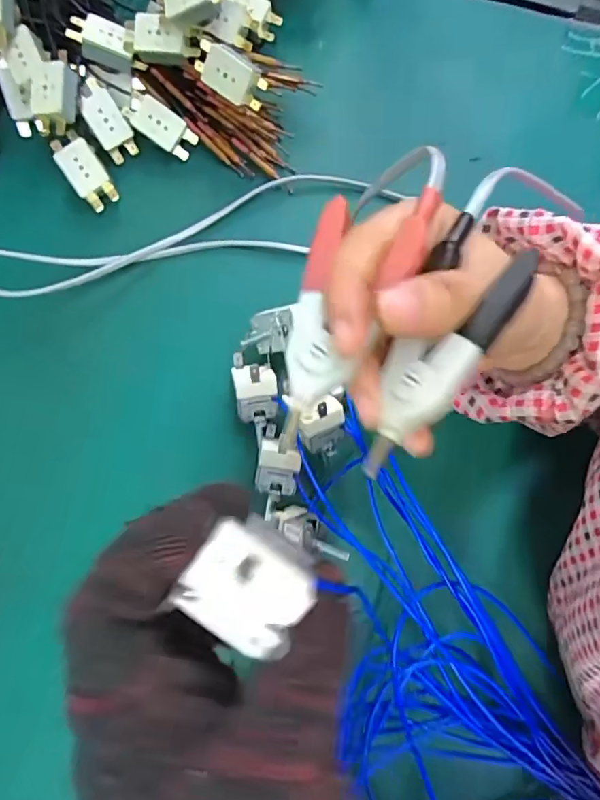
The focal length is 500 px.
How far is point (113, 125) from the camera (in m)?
0.402
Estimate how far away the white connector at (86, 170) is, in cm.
39.8
